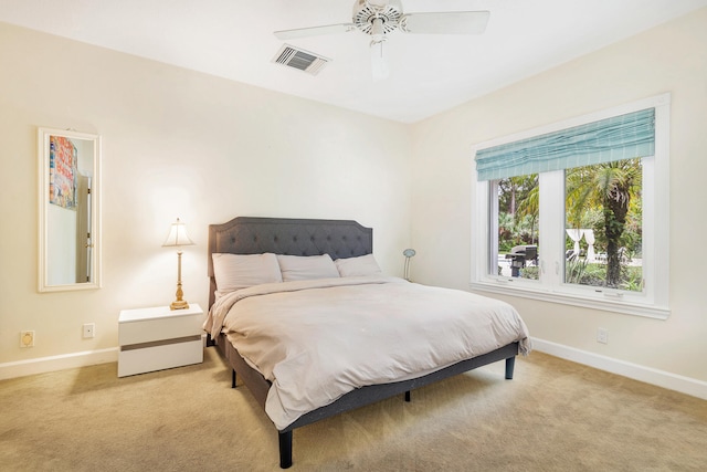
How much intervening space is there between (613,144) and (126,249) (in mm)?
4163

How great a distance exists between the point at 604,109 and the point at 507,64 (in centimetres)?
89

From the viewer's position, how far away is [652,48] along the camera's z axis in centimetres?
258

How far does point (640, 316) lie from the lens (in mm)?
2631

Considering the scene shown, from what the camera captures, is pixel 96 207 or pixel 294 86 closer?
pixel 96 207

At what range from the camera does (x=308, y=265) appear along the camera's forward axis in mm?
3471

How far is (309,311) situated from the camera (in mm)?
2127

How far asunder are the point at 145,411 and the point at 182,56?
9.25 ft

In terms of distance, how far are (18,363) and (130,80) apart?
2426 mm

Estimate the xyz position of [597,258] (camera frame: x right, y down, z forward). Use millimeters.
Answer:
(2121, 192, 2984)

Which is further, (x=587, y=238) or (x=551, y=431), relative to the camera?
(x=587, y=238)

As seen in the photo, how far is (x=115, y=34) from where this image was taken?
8.86ft

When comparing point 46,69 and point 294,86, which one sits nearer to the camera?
point 46,69

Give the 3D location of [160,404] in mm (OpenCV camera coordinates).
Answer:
(-1231, 1073, 2189)

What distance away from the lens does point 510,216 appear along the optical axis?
368 centimetres

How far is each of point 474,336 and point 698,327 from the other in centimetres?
161

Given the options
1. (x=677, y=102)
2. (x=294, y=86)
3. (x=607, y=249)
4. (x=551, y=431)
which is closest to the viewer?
(x=551, y=431)

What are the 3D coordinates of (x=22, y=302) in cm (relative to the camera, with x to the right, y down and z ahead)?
(-253, 51, 262)

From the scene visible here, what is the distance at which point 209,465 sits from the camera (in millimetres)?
1615

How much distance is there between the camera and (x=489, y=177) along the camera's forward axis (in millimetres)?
3723

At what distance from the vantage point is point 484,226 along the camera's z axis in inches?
153

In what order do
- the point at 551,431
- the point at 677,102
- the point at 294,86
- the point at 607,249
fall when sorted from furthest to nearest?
the point at 294,86 > the point at 607,249 > the point at 677,102 > the point at 551,431

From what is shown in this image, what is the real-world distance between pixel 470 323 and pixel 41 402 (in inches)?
110
